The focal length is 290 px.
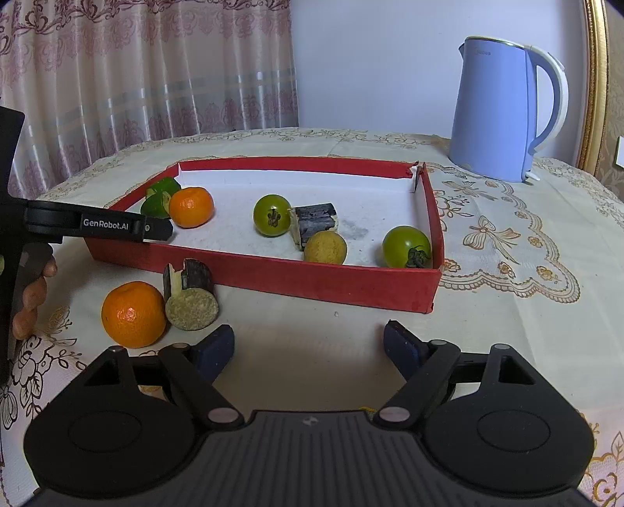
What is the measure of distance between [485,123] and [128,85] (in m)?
1.05

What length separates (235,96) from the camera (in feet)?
3.56

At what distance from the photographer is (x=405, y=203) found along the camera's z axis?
0.29 metres

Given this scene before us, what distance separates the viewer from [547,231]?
0.808 ft

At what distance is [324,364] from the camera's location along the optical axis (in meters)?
0.15

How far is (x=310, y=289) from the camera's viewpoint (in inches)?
7.07

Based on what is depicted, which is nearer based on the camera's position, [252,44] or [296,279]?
[296,279]

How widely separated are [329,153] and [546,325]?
395 mm

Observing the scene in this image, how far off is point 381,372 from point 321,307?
5.9 cm

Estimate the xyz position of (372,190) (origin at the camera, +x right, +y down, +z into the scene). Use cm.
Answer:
(6.8, -7.7, 31.3)

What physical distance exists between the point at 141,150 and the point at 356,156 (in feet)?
1.83

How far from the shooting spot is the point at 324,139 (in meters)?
0.54

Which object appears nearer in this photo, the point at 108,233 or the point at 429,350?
the point at 429,350

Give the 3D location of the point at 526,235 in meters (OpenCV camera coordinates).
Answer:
(0.222, -0.025, 0.241)

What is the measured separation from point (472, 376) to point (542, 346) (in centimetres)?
11.2

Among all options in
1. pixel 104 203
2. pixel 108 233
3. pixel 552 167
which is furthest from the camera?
pixel 552 167

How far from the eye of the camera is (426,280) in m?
0.15

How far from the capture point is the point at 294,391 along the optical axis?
0.440 ft

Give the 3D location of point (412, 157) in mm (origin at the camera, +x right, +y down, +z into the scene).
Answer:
(167, -170, 441)

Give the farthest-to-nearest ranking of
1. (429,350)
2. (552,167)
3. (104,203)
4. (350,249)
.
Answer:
(552,167), (104,203), (350,249), (429,350)

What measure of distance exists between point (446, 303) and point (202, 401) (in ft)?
0.54

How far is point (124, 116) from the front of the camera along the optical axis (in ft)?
2.58
